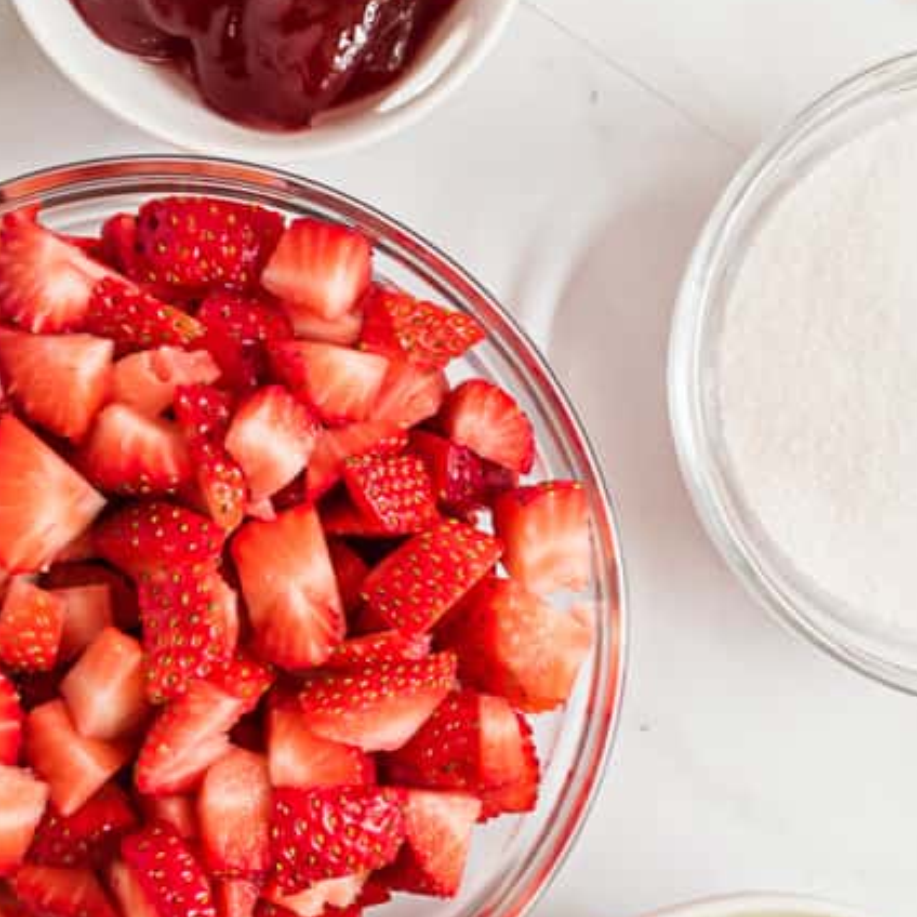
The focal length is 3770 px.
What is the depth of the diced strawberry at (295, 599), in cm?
55.6
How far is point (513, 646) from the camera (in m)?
0.57
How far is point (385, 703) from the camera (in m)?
0.56
